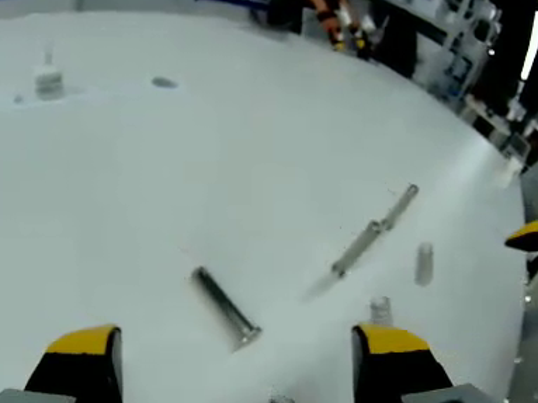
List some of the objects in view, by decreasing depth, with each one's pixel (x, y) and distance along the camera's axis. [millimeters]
- silver metal rod: [374, 229]; 200 mm
- small metal cylinder: [374, 229]; 200 mm
- silver metal rod: [245, 329]; 171 mm

